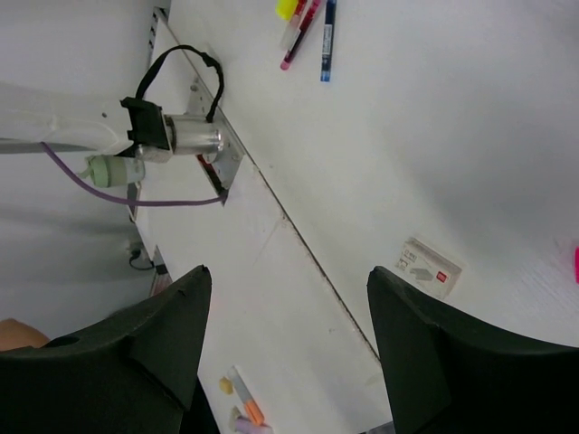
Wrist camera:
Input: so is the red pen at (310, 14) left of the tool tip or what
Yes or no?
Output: no
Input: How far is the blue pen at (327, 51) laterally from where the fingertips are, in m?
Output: right by 0.040 metres
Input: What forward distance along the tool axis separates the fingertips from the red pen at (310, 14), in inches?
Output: approximately 13.5 inches
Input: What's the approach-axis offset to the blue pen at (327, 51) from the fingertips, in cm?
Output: approximately 31.0 centimetres
